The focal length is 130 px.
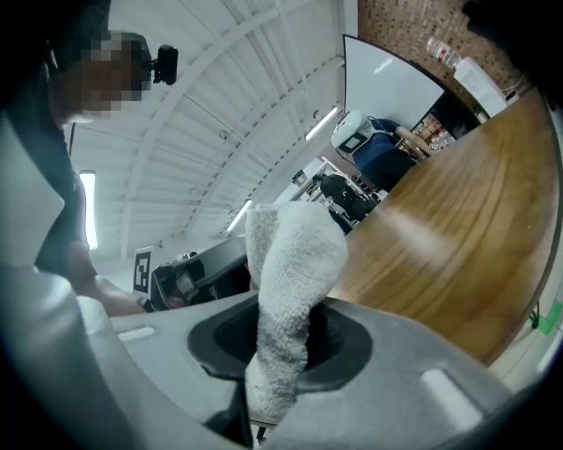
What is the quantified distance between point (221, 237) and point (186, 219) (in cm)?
155.2

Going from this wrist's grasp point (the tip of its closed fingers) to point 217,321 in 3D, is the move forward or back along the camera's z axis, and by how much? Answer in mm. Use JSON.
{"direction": "back", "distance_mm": 48}

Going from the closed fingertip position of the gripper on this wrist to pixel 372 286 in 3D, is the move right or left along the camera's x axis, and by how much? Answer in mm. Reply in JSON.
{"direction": "right", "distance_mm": 154}

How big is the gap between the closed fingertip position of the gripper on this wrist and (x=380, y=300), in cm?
15.5

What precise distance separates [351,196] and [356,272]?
213.1 centimetres

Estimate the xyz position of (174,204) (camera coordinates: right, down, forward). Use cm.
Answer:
(-202.6, -38.2, 205.9)

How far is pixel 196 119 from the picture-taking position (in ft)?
4.45

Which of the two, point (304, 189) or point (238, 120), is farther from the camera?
point (304, 189)

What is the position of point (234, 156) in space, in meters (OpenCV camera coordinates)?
(-0.947, -1.320, 2.328)

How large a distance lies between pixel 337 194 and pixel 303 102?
2.34 metres

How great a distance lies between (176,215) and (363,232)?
323.3 cm

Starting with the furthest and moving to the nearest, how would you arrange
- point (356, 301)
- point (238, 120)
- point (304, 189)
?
point (304, 189) > point (238, 120) > point (356, 301)

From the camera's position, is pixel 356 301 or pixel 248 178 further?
pixel 248 178

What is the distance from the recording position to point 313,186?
3.47 m

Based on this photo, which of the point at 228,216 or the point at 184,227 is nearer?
the point at 184,227

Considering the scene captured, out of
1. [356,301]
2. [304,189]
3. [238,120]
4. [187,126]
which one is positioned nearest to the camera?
[356,301]

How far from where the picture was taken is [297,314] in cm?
6.0

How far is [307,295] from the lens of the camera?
0.06 meters

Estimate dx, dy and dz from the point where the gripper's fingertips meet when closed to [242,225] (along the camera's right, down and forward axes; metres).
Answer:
(-1.400, -0.030, 4.342)

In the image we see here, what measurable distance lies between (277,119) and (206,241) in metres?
3.64

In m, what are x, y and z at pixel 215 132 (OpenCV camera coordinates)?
(-1.092, -1.486, 1.737)

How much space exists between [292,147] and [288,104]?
62.16 inches

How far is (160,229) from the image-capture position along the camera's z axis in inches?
87.89

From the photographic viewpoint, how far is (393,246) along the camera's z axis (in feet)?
0.70

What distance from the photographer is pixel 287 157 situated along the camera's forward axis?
11.934 ft

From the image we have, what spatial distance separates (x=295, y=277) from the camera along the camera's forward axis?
6.5 centimetres

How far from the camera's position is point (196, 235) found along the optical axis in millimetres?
3326
